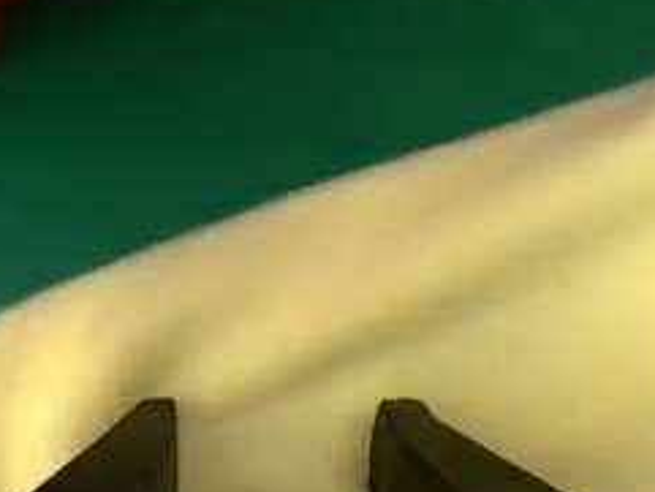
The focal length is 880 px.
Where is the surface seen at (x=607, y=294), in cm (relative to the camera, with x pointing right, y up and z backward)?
(3.3, -0.6, -11.5)

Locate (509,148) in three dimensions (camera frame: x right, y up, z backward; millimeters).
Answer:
(23, 13, -120)

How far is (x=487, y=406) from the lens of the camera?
11.3 cm

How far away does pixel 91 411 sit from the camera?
11.3 cm

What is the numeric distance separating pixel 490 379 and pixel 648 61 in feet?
0.16

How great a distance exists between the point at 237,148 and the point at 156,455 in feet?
0.18

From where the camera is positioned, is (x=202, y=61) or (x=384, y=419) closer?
(x=384, y=419)

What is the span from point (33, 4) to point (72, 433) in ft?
0.22

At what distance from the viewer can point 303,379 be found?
0.373 ft

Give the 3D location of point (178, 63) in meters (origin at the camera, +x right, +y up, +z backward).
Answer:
(-0.023, 0.027, -0.132)

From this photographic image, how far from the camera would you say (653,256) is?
11.6cm

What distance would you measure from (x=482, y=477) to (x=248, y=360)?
39 millimetres

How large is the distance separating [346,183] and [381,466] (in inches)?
1.56

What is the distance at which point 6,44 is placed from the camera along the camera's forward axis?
0.437 ft

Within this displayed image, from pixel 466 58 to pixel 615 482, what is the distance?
6.0 centimetres

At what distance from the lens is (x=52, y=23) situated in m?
0.13

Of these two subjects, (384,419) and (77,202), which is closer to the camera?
(384,419)

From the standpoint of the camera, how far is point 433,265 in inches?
4.57

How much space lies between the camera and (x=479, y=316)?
11.5 cm

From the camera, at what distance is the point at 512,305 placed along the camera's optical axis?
115mm
